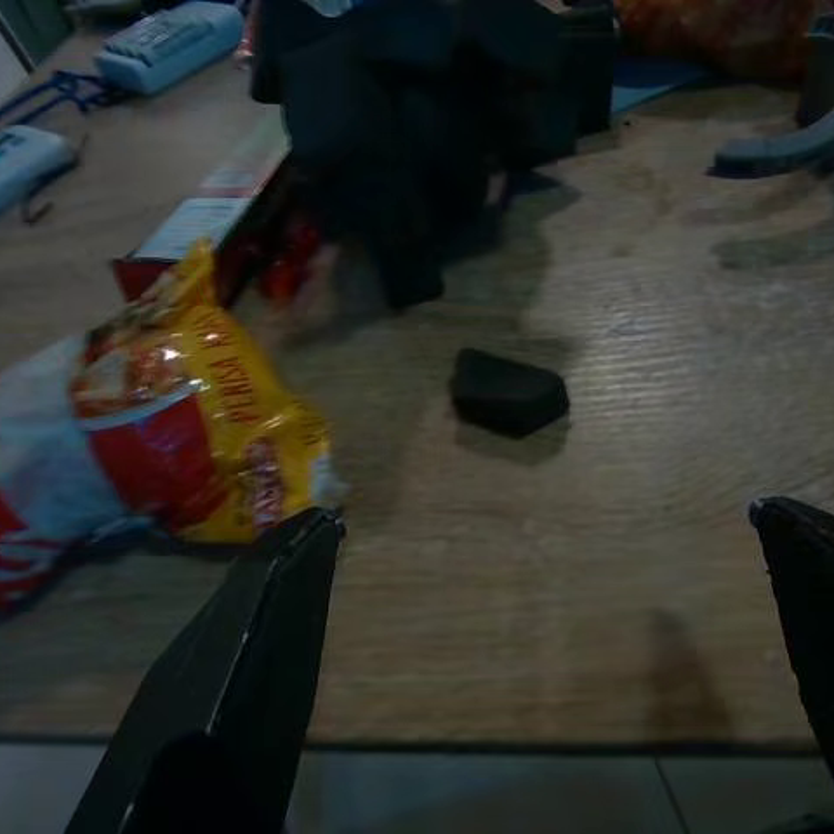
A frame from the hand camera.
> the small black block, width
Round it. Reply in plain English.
Just about 0.02 metres.
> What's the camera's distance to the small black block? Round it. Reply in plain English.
The small black block sits about 0.18 metres away.
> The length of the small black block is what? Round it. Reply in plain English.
It comes to about 0.03 metres.
